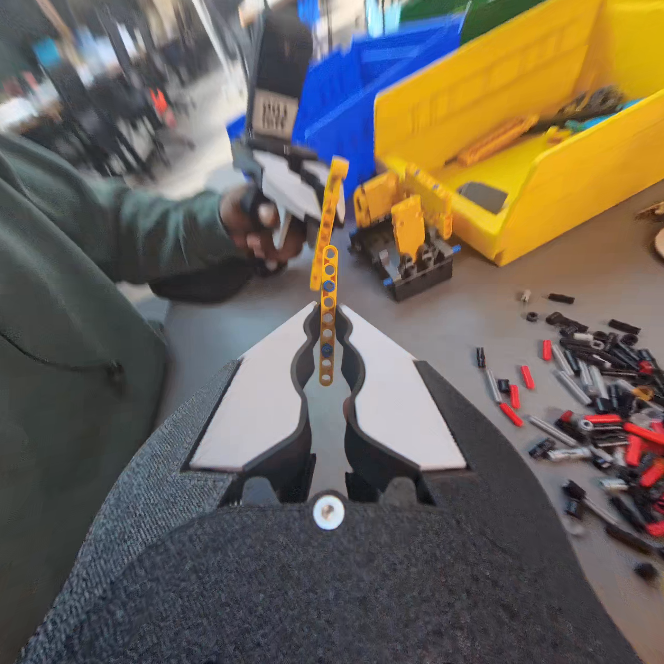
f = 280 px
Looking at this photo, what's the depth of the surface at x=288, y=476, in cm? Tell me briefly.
The estimated depth of the surface at x=288, y=476 from the camera is 7.4 centimeters.

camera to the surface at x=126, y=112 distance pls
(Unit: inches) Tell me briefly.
The distance between the lens and the surface at x=126, y=112 is 109.9 inches.

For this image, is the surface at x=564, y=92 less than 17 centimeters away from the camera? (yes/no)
no

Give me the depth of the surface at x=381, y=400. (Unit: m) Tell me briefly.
From the viewpoint of this photo, the surface at x=381, y=400 is 0.080 meters away.

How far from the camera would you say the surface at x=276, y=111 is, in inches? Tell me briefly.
The distance between the lens and the surface at x=276, y=111 is 10.1 inches.

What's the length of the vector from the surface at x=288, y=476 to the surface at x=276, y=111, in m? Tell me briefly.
Going straight from the surface at x=288, y=476 to the surface at x=276, y=111 covers 0.305 meters.

